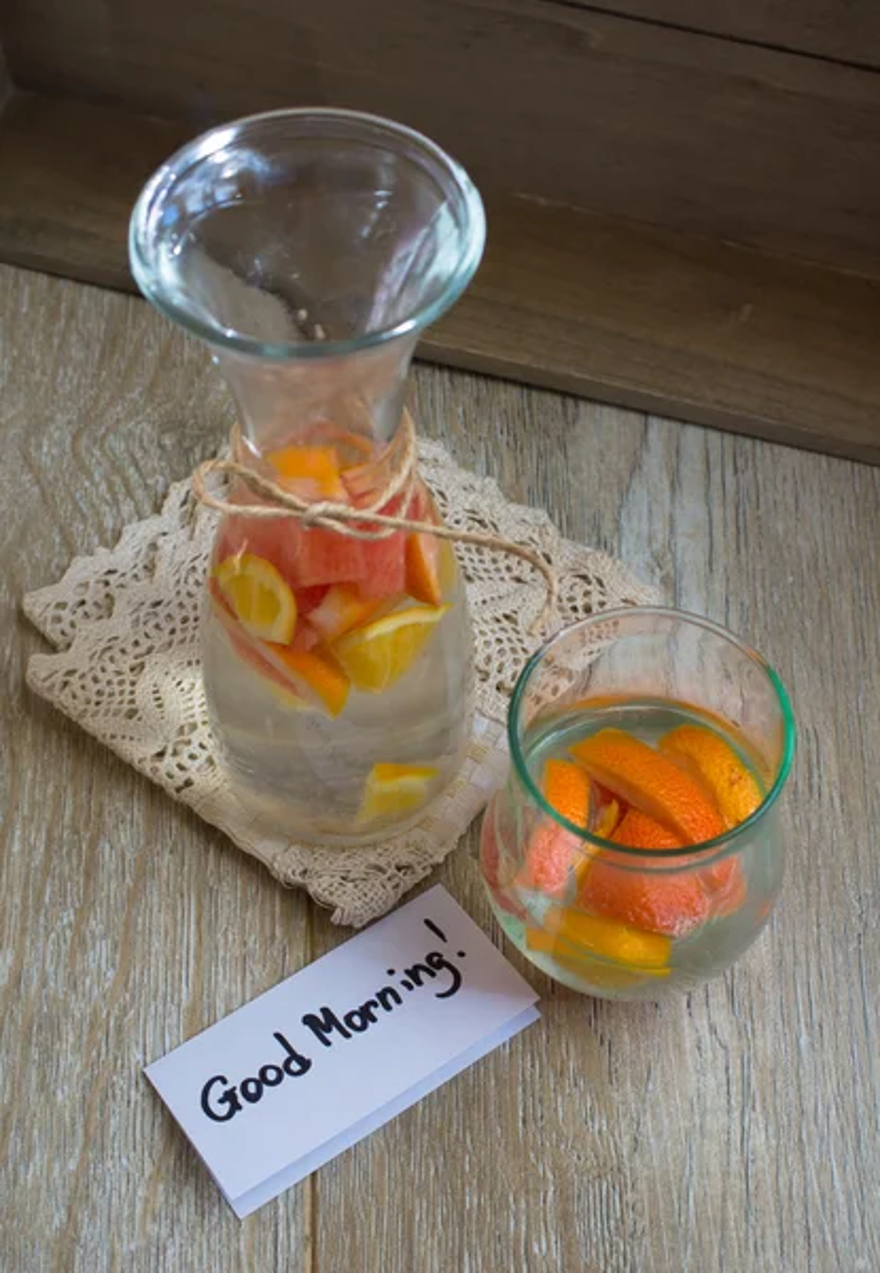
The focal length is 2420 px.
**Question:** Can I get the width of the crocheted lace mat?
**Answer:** 21.9 cm.

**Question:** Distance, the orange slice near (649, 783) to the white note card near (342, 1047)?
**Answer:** 12.8 cm.

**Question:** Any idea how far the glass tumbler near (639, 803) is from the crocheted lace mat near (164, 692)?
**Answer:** 17.9 cm.

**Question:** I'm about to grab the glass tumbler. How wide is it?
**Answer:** 8.5 cm.

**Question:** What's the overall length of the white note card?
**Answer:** 11.3 cm.

